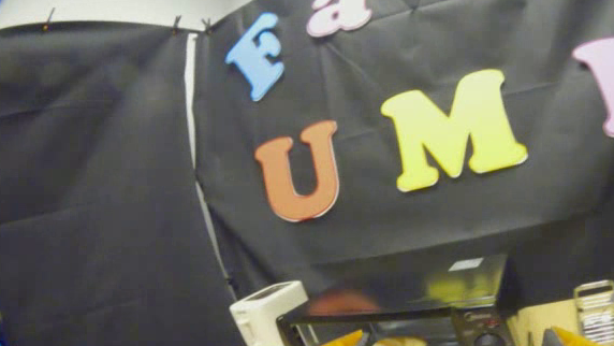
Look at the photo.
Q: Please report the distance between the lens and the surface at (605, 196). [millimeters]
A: 548 mm
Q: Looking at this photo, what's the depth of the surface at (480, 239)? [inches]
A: 29 in
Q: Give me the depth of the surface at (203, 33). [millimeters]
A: 1533 mm
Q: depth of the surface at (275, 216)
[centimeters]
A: 112 cm
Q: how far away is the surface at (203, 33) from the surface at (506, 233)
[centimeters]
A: 162 cm
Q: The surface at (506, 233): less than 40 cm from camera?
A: Nope
